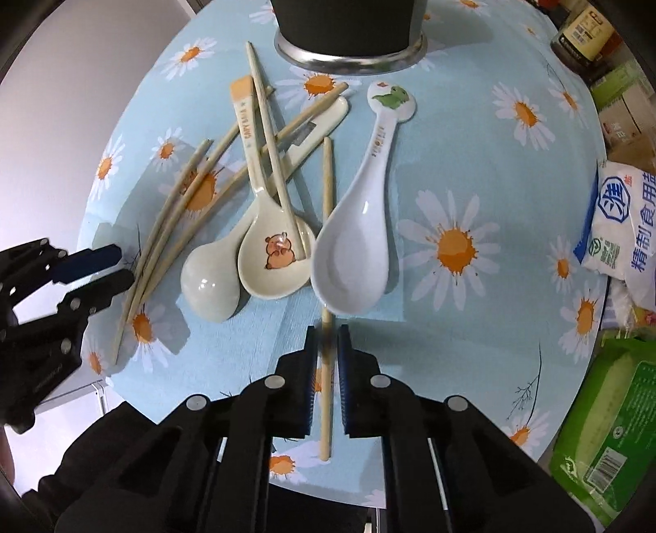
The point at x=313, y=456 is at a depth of 0.130 m.
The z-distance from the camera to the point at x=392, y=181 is 0.127 m.
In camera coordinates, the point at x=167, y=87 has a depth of 0.145 m.
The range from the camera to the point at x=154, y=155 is 0.143 m.
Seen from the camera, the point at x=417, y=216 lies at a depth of 0.125 m.
